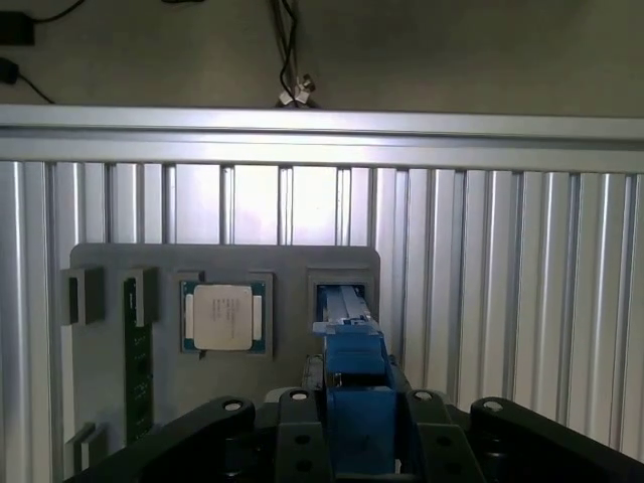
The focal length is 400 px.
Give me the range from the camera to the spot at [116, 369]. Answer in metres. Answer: 0.265 meters or so.
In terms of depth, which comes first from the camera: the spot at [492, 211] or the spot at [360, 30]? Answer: It's the spot at [492, 211].
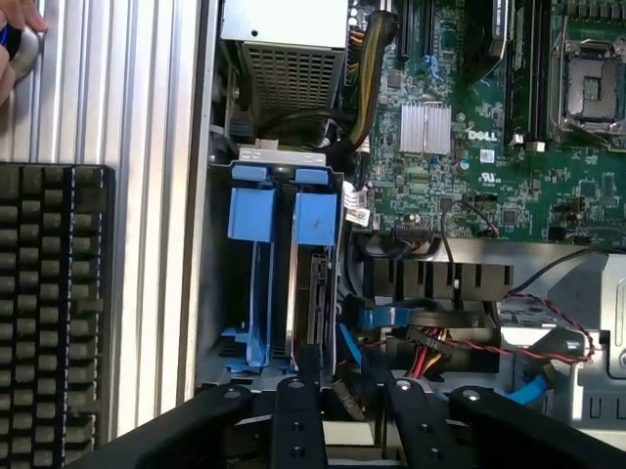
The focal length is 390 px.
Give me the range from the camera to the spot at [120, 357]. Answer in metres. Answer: 0.352 meters or so.
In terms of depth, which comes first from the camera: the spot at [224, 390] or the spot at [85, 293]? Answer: It's the spot at [224, 390].
